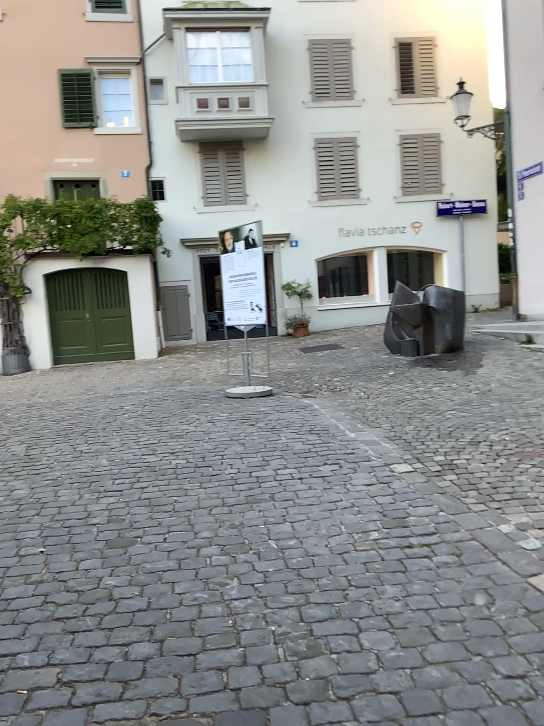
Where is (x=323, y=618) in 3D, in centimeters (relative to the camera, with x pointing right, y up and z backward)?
(22, -108, -248)

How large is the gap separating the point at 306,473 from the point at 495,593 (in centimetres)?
197

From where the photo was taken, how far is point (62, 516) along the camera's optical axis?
3.81m

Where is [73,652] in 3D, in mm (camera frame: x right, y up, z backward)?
(-764, -1152, -2332)

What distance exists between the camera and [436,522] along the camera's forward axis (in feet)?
11.2

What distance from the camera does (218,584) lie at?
281 centimetres

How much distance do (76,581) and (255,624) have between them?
1.00 metres

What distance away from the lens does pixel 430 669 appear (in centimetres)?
212

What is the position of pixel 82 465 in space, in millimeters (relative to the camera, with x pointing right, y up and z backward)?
(-1533, -894, -4887)

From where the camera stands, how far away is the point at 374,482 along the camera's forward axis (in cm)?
417

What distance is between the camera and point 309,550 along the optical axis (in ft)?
10.3

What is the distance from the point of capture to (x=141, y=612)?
8.52ft

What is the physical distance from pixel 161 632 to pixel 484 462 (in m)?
2.79

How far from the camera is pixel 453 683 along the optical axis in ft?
6.70

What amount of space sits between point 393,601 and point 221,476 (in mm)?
2101

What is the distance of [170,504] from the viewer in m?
3.94
